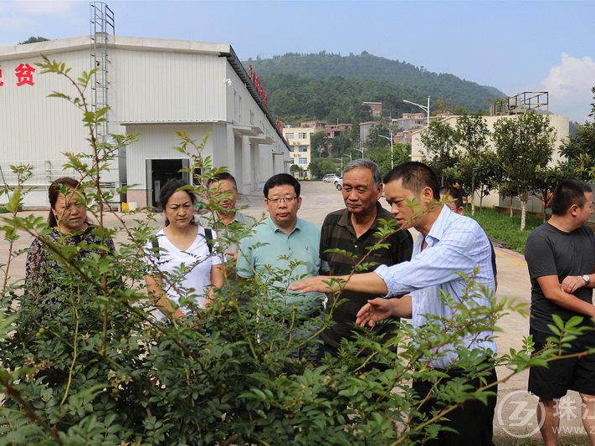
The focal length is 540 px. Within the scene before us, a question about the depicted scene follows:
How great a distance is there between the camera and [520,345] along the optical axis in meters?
5.14

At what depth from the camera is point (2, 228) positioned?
1.15 m

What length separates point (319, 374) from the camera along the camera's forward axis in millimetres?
1417

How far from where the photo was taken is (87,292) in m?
1.90

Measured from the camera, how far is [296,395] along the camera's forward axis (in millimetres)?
1347

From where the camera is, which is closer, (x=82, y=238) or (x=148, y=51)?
(x=82, y=238)

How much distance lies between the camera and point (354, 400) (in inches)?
57.1

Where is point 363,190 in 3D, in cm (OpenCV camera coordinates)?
(36, -18, 295)

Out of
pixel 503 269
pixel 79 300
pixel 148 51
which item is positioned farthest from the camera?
pixel 148 51

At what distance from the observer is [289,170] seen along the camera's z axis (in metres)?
78.1

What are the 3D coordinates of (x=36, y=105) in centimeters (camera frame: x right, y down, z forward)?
(-1118, -502, 2326)

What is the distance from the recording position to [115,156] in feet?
5.92

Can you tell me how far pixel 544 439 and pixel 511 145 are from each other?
1442 centimetres

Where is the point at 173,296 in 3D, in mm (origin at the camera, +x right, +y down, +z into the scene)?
(-480, 285, 2095)

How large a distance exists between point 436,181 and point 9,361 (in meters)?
1.73

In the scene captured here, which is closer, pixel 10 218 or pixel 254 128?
pixel 10 218

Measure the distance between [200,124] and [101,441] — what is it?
22.9 metres

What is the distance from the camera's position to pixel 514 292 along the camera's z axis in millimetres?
7806

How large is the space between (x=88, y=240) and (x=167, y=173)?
21.7 metres

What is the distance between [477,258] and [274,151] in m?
49.1

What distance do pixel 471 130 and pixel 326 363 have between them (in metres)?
21.0

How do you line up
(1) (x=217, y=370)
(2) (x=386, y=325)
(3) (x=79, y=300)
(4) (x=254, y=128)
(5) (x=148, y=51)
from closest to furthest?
1. (1) (x=217, y=370)
2. (3) (x=79, y=300)
3. (2) (x=386, y=325)
4. (5) (x=148, y=51)
5. (4) (x=254, y=128)
